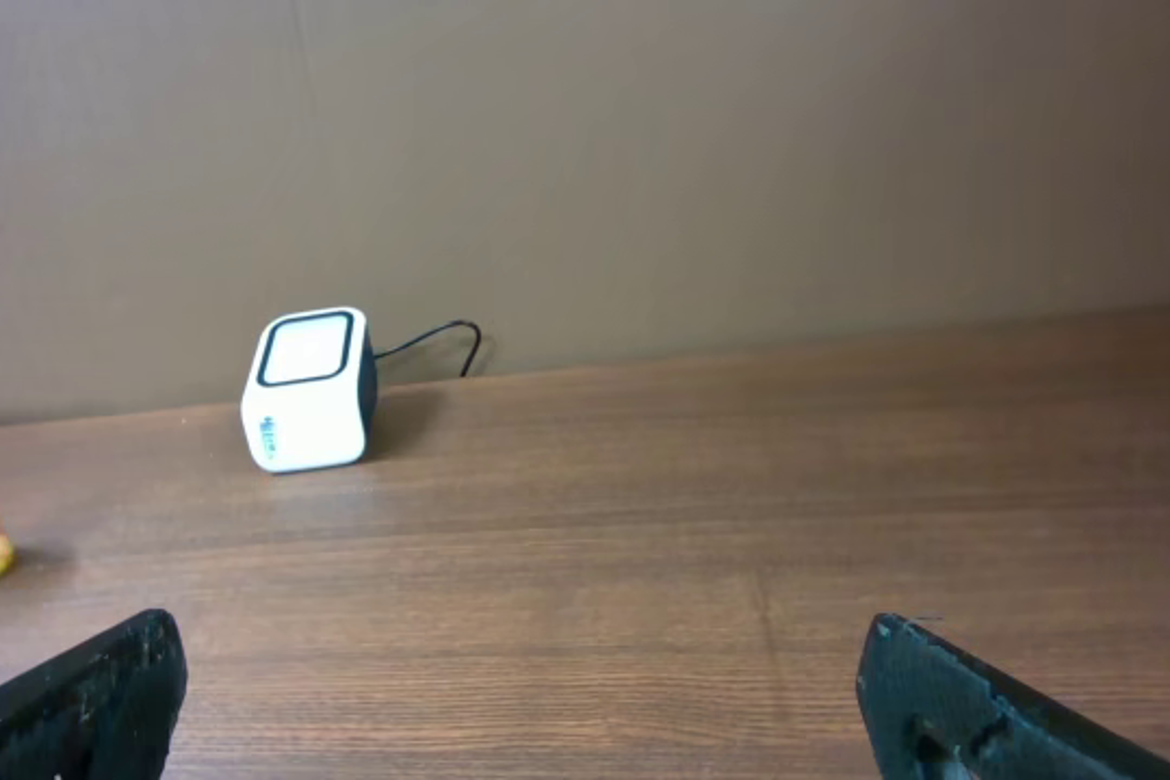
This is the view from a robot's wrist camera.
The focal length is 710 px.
> Is the white barcode scanner seen at 315,386's width bigger than 5 centimeters?
[A] Yes [B] No
A
